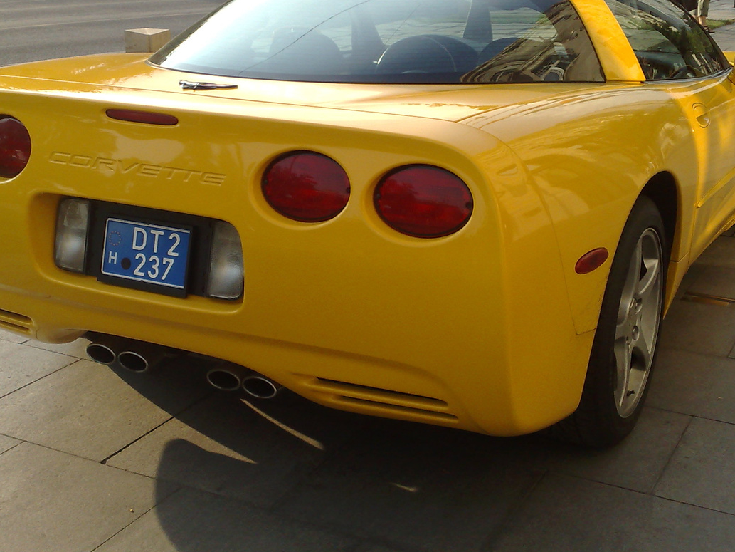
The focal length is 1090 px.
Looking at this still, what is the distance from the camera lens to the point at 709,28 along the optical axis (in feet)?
50.3

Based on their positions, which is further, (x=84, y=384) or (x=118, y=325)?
(x=84, y=384)

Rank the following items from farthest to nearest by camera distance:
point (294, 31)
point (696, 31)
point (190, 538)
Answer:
point (696, 31) > point (294, 31) > point (190, 538)

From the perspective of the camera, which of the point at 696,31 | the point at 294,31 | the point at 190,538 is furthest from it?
the point at 696,31

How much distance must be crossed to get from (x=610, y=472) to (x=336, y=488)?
0.77 meters

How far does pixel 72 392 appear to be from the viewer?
141 inches

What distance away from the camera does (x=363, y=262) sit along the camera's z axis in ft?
8.02

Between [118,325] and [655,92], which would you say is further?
[655,92]

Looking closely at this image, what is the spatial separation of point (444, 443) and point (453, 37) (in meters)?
1.21

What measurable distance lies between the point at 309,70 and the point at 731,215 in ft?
7.35

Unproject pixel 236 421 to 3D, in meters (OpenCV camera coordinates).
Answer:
(-0.41, 0.45, 3.41)

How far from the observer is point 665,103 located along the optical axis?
3.41 metres

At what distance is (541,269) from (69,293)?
4.07 ft

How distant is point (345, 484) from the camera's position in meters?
3.02

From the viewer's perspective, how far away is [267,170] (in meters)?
2.55

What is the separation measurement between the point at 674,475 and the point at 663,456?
0.12 meters

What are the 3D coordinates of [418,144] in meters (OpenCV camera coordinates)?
(0.11, -0.29, 2.39)

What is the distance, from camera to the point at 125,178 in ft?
8.78

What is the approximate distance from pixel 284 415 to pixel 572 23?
1524 millimetres

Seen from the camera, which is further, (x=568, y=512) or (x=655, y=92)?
(x=655, y=92)

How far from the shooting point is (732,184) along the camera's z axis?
430cm

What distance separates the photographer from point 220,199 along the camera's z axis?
8.43 feet

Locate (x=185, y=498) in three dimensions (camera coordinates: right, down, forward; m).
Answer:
(-0.49, 0.59, 2.93)
